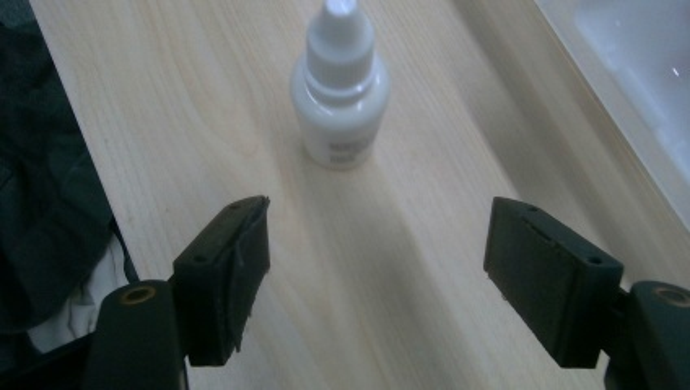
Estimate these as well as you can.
The bottle at (339, 90) lies at a distance from the spot at pixel (46, 281) of about 20.5cm.
Comparing how far the spot at pixel (46, 281) and the bottle at (339, 90) are from the camera, the nearer is the bottle at (339, 90).
The range from the camera to the spot at pixel (440, 340) is 14.1cm.
The spot at pixel (223, 163) and the spot at pixel (440, 340) sit about 11.5cm from each other.
The distance from the camera to the spot at pixel (391, 369) is 13.9cm.
The range from the camera to the spot at pixel (223, 163) is 15.0cm.
